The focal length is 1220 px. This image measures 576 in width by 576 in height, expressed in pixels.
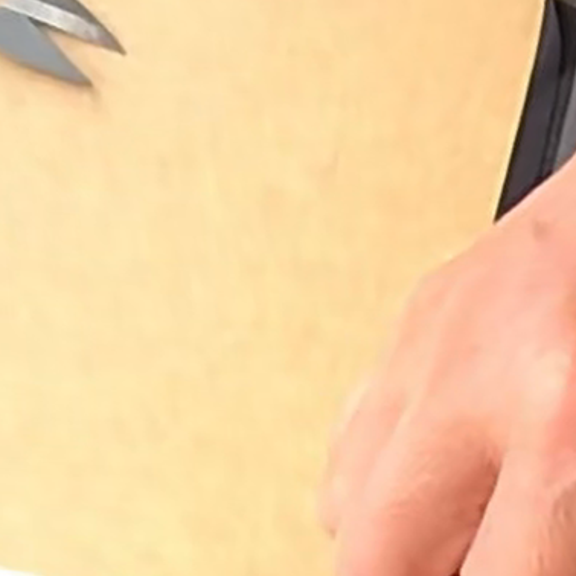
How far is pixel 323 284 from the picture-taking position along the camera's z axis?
0.285 m

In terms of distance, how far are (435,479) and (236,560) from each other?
68 mm

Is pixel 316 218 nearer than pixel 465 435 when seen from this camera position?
No

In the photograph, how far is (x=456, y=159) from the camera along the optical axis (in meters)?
0.295

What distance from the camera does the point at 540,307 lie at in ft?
0.673

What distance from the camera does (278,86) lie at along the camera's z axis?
308mm

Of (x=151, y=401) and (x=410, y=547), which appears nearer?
(x=410, y=547)

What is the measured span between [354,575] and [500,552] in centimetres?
3.0

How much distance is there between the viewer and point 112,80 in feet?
1.022

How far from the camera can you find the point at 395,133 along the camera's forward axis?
299mm

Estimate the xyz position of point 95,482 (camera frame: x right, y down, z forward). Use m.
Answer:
(-0.043, 0.044, 0.273)

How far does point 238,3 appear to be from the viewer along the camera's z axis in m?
0.320

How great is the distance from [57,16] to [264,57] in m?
0.053

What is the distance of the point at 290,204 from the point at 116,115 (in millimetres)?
50

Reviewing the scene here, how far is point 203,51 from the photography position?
314 mm

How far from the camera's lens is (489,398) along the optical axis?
206mm

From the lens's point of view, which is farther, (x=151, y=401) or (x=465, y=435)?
(x=151, y=401)

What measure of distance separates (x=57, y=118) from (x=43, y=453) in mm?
85

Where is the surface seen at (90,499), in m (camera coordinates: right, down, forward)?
(-0.044, 0.047, 0.271)

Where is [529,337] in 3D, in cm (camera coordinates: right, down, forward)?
(4.0, 0.8, 20.2)
